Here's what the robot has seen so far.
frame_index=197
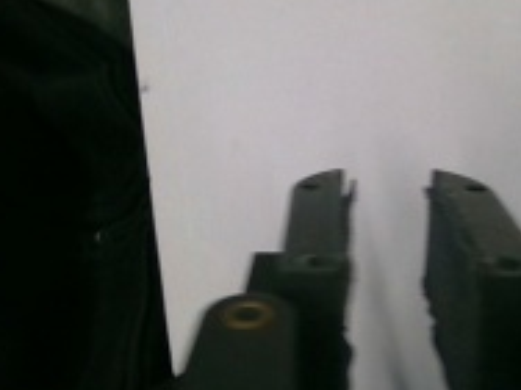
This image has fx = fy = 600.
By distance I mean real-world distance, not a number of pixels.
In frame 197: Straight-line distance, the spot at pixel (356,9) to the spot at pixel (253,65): 3.1cm.
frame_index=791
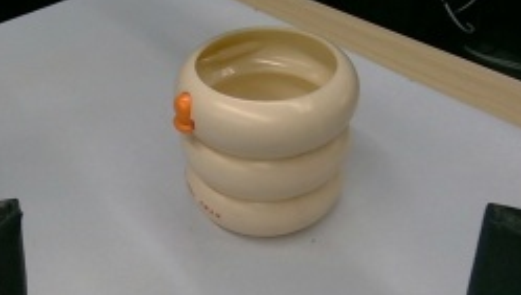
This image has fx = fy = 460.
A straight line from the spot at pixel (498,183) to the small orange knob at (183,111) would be 22.3cm long.
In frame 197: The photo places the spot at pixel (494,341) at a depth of 7.1cm.
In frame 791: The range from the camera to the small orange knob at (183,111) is 23.9cm.
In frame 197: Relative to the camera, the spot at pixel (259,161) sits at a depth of 15.0cm.
